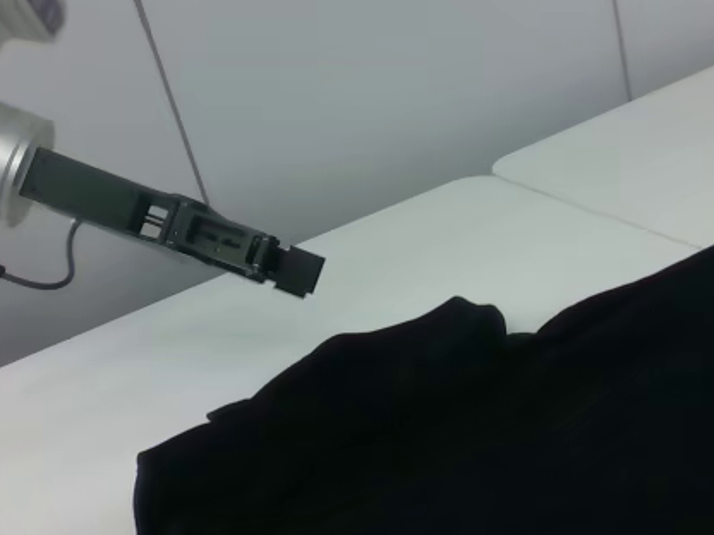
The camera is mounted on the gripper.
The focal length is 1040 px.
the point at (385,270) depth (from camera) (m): 0.71
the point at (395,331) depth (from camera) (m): 0.60
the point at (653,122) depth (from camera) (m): 0.83
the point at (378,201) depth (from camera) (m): 0.91
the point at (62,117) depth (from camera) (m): 0.81
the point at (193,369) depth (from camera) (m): 0.66
